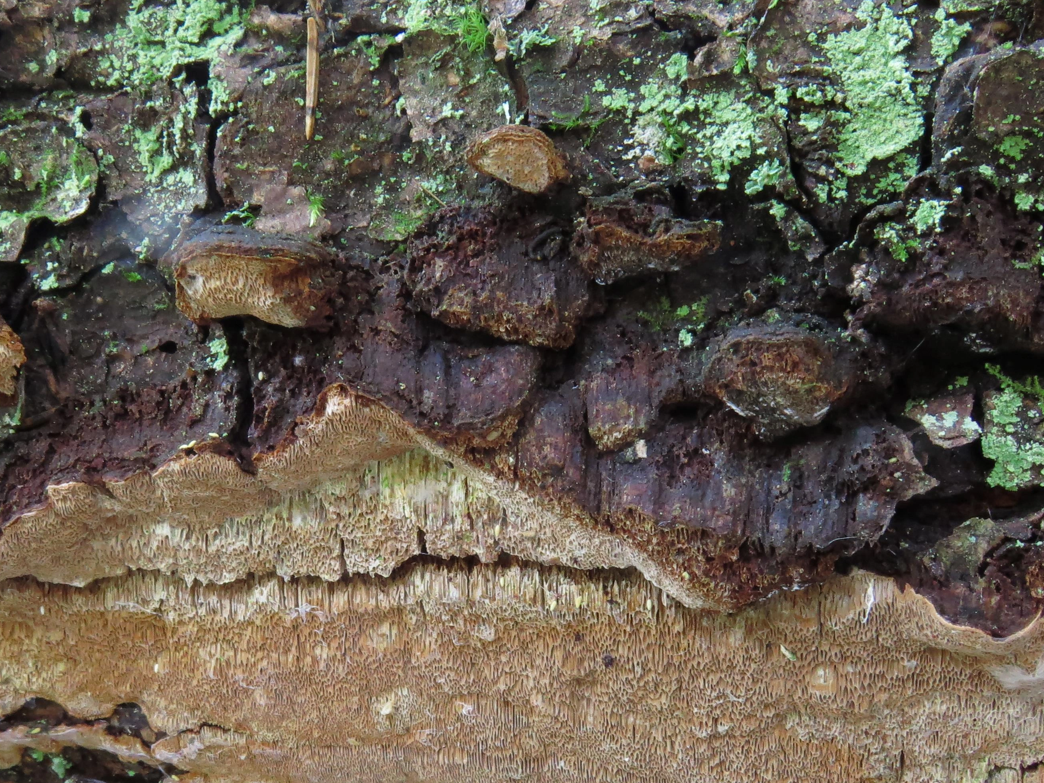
What distance separates the dark brown fungal crust located at [254, 278] from the camera (centimeters)?
Its depth is about 15 centimetres.
distance from camera to the brown fungal cap located at [781, 374] (centimeters)?
14 centimetres.
camera to the point at [103, 428] distance pls
Report lengths in centimeters.
That's 17 centimetres.
Tell me how far it is between the brown fungal cap located at [781, 374] and the dark brown fungal crust located at [254, 278]. Report lengths in centimeters.
~6 centimetres
Estimate the distance from the camera to the green lichen patch located at [861, 111]. Report lengths in centimeters.
Its depth is about 15 centimetres.
